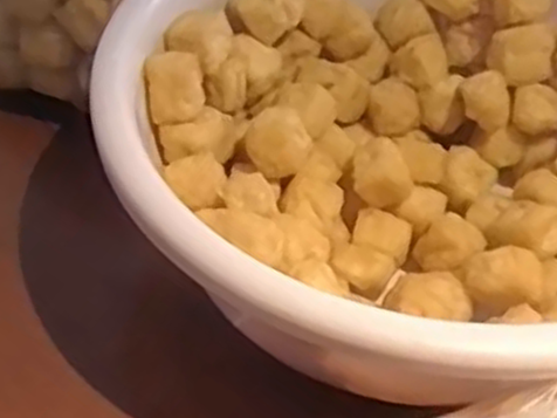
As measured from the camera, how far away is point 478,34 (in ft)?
1.849

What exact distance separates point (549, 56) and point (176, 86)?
0.227 m

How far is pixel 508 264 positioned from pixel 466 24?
0.176m

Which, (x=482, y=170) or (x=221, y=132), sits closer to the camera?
(x=221, y=132)

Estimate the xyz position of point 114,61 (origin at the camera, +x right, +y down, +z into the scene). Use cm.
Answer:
(-8.2, -7.2, 43.5)

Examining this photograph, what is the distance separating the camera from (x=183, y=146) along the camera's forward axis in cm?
46.4

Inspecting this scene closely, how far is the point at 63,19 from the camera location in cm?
53.4

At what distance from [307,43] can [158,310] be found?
195mm

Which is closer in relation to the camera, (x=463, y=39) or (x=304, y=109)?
(x=304, y=109)

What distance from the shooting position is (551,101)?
0.541 m

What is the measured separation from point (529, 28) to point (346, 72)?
10.9 cm

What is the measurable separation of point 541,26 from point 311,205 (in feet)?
0.596

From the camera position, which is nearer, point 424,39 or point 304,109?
point 304,109

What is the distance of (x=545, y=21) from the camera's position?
1.768ft

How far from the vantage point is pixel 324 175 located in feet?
1.635

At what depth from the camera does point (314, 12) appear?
1.788 ft

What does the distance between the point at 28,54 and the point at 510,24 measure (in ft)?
0.964

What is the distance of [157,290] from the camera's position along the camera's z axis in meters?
0.605

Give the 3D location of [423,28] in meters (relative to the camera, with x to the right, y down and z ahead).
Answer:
(0.089, -0.111, 0.566)

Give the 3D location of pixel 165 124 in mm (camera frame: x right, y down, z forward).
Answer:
(-60, -44, 465)

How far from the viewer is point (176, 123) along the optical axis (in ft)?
1.533
